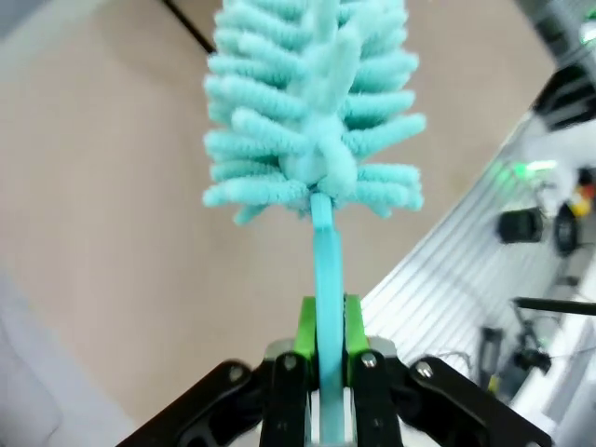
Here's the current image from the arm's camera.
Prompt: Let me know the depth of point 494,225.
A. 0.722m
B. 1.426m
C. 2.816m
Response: A.

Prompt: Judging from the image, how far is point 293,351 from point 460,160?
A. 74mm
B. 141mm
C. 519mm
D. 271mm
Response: C.

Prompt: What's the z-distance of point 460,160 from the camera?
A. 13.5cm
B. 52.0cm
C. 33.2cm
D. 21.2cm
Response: B.

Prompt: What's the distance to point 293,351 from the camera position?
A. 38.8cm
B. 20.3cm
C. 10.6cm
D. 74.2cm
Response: C.

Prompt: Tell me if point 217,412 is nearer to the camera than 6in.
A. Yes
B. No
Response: A.

